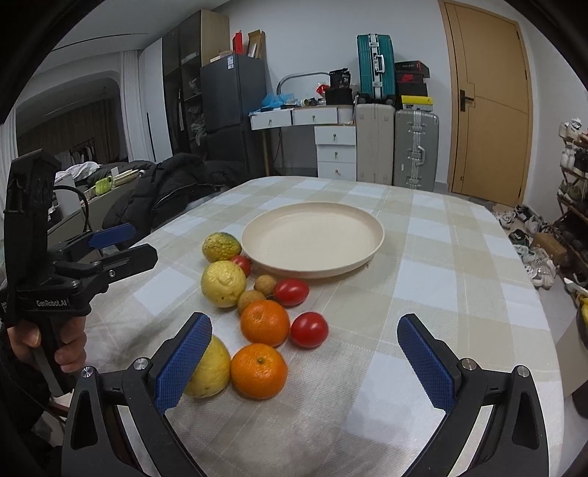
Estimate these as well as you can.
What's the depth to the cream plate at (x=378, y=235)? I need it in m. 0.32 m.
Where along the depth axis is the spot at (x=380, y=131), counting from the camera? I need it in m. 2.15 m.
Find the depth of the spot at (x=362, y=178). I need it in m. 2.54 m.
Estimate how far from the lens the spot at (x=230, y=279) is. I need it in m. 0.22 m.
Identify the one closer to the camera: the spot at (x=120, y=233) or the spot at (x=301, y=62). The spot at (x=120, y=233).
